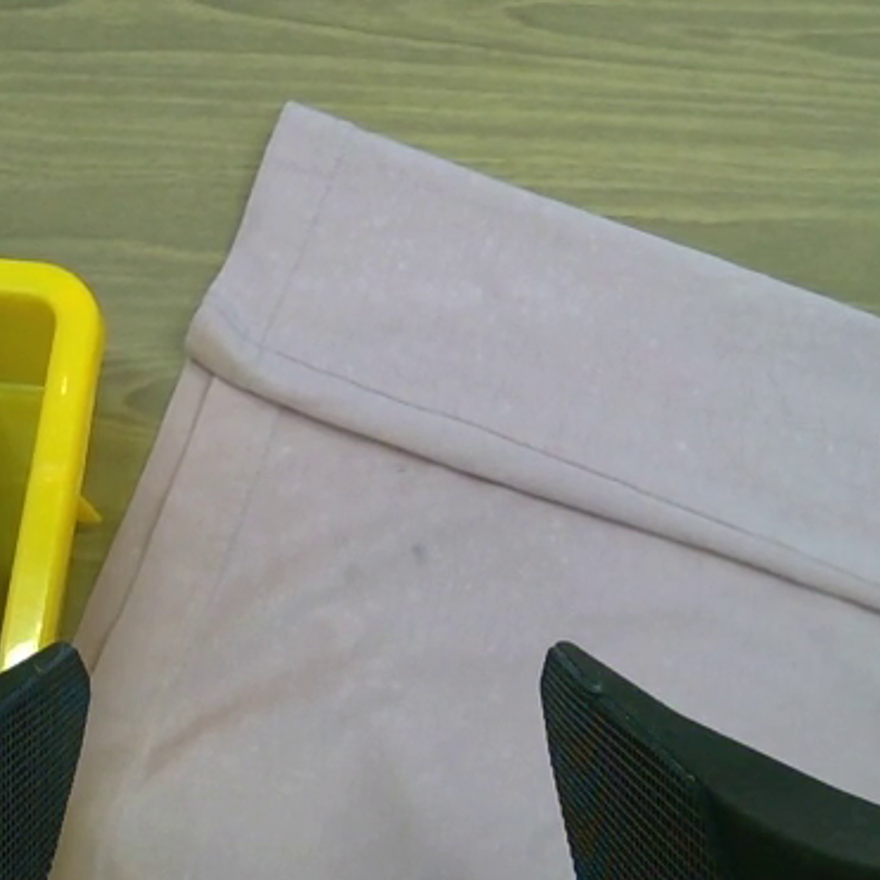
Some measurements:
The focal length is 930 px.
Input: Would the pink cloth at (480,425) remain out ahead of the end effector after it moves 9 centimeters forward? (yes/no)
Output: Yes.
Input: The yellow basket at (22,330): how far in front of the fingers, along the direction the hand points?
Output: 15.1 centimeters.
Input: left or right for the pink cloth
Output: Right.
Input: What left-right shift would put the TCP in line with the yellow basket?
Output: 9.3 centimeters to the left.
